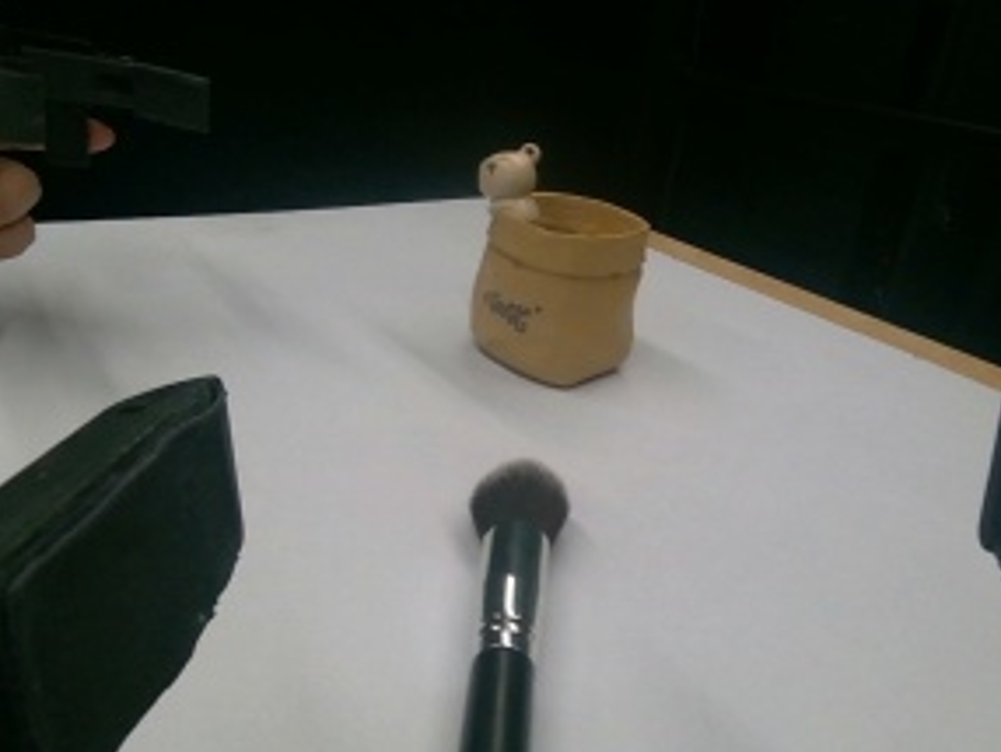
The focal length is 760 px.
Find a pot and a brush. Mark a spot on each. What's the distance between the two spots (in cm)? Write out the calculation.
Pot: at (554, 288), depth ≈ 35.0 cm
Brush: at (505, 627), depth ≈ 20.1 cm
Gap in the image plane ≈ 10.3 cm
Depth gap = 35.0 - 20.1 = 14.9 cm
Distance = √(gap in the image plane² + depth gap²) = √(10.3² + 14.9²) = 18.1 cm
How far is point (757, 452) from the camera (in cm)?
33.5
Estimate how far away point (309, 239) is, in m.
0.53
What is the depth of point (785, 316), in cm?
50.6
